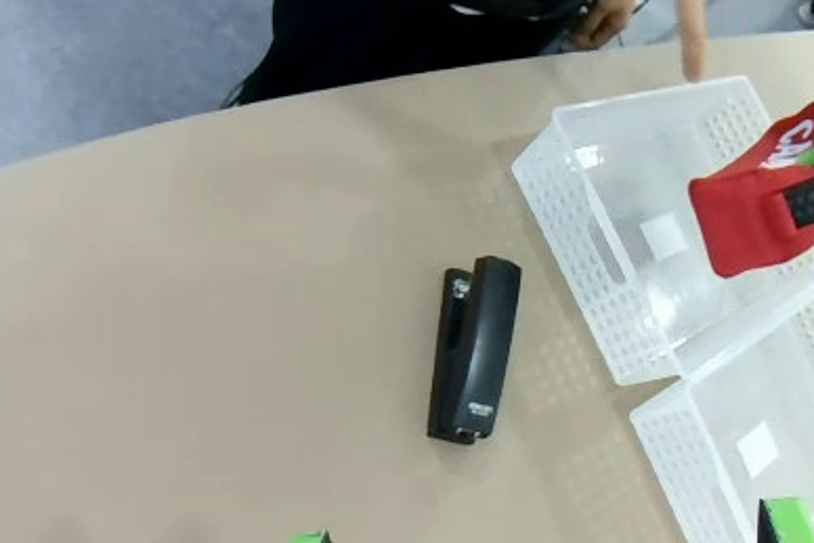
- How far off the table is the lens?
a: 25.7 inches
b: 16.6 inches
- b: 16.6 inches
